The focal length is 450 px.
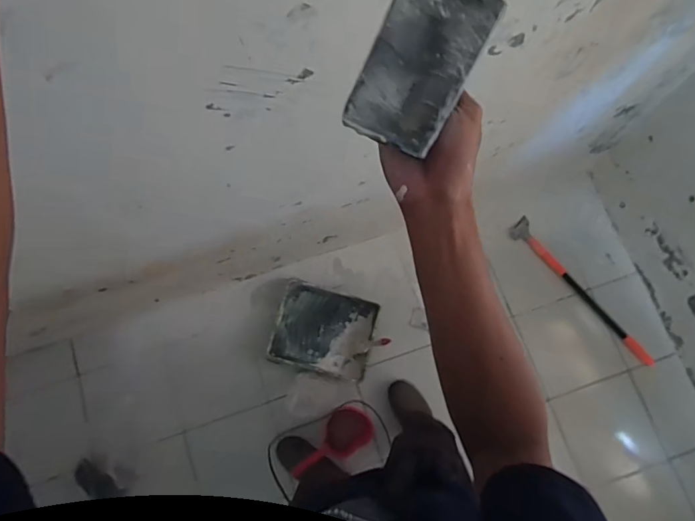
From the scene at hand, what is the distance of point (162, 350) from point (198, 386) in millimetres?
178

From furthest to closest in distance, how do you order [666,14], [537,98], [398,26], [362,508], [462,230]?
[537,98] > [666,14] > [362,508] > [462,230] > [398,26]

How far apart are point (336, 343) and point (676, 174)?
1172 millimetres

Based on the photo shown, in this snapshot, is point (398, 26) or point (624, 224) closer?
point (398, 26)

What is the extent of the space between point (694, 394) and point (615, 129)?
935mm

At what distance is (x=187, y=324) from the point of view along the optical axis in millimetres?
1588

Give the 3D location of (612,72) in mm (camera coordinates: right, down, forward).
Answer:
(606, -431, 1025)

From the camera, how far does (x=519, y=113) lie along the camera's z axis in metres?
1.05

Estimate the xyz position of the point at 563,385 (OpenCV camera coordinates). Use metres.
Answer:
(0.742, 0.429, 1.540)

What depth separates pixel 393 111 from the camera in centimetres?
32.9

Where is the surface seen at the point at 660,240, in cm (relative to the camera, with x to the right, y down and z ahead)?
(102.4, -6.4, 146.9)

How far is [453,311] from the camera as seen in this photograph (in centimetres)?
39.4

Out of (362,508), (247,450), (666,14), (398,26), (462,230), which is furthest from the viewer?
(247,450)

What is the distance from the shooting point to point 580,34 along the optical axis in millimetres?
828

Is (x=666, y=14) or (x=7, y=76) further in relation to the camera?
(x=666, y=14)

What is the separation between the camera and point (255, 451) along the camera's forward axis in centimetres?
145.6

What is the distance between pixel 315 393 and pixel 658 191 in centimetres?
125.6

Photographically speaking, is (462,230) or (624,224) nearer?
(462,230)

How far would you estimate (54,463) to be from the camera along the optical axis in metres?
1.42

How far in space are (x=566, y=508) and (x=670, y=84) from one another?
1280 mm

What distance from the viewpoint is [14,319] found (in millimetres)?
1183

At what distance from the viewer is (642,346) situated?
59.51 inches

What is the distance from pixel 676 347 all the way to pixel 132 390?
1860 millimetres
